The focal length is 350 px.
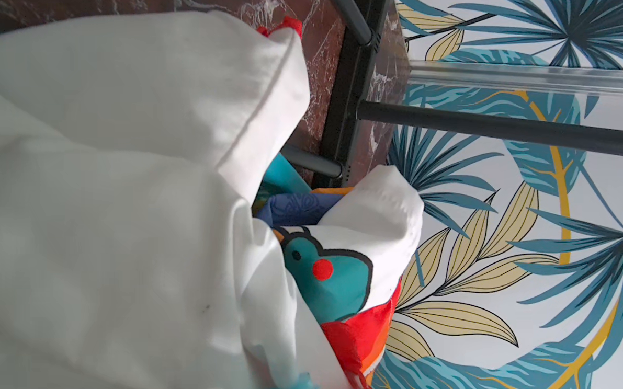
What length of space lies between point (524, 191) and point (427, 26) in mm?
367

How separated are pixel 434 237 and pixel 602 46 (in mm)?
418

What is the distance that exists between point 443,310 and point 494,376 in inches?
5.75

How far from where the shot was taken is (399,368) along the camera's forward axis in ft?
2.548

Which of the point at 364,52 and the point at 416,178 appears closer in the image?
the point at 364,52

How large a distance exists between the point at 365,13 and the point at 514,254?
54.7 centimetres

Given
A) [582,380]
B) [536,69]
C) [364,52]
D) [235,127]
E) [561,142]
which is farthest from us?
[536,69]

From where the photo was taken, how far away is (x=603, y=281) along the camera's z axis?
2.249 ft

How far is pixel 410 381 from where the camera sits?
762mm

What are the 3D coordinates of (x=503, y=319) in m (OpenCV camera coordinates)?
(0.382, 0.239, 0.726)

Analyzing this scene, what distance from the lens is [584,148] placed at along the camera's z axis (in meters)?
0.391

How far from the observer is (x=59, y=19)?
17.4 cm

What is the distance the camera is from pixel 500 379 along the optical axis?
70.4cm

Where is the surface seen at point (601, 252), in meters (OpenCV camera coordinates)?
(0.533, 0.105, 0.698)

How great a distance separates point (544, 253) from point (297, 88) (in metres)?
0.742

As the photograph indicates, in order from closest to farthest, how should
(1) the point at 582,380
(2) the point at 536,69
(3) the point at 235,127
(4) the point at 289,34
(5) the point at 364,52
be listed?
(3) the point at 235,127, (4) the point at 289,34, (5) the point at 364,52, (1) the point at 582,380, (2) the point at 536,69

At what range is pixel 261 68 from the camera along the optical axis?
0.511ft

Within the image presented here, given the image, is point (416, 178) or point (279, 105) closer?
point (279, 105)

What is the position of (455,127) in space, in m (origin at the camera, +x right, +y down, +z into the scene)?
(0.163, -0.069, 0.433)

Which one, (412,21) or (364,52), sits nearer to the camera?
(364,52)

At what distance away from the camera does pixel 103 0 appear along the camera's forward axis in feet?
0.631

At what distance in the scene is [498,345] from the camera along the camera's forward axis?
719mm

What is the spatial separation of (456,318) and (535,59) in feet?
1.673
